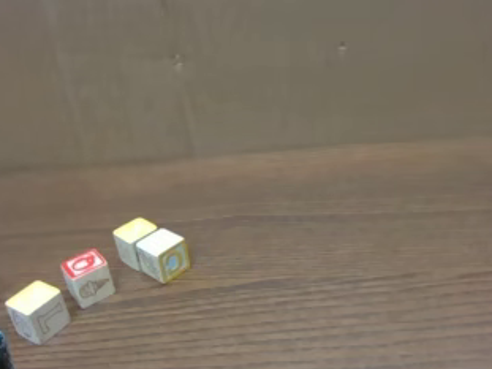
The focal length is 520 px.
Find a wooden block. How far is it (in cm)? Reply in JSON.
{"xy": [37, 309], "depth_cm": 36.7}
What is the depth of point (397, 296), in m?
0.370
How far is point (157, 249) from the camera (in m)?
0.415
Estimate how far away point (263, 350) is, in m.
0.341
